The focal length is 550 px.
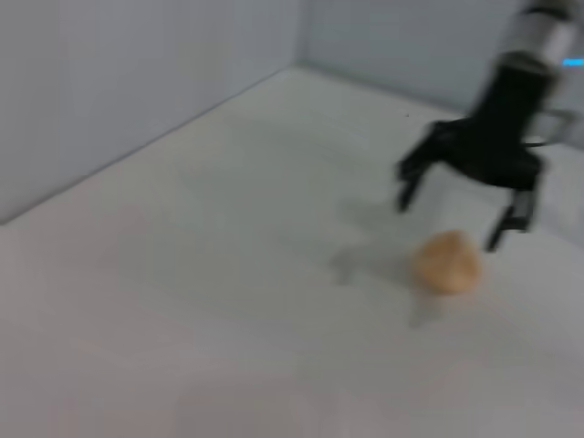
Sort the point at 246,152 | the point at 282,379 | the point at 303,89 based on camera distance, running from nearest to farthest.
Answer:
the point at 282,379
the point at 246,152
the point at 303,89

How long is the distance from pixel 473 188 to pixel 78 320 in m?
0.489

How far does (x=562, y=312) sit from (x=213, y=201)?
1.131 feet

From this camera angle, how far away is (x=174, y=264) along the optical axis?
470mm

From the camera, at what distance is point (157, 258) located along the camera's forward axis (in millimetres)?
472

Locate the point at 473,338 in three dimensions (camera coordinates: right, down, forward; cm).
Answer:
(15.4, 9.6, 46.0)

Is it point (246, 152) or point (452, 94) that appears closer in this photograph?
point (246, 152)

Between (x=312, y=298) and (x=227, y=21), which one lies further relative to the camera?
(x=227, y=21)

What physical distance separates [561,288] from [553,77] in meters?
0.214

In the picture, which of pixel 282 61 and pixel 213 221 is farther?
pixel 282 61

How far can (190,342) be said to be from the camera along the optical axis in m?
0.402

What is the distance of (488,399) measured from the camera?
1.344ft

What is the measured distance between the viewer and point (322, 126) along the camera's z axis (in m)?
0.763

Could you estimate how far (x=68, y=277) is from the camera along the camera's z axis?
0.436 m

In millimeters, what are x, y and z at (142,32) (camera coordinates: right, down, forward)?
(-140, -185, 548)

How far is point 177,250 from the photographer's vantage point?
1.593 ft

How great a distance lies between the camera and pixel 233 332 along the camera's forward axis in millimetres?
418

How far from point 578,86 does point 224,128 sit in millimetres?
527

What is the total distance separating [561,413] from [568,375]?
44 millimetres

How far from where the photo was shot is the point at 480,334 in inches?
18.36

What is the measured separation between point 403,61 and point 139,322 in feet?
2.153

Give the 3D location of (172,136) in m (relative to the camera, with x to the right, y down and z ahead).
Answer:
(-0.134, -0.100, 0.654)

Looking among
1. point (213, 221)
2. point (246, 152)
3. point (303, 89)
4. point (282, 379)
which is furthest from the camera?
point (303, 89)
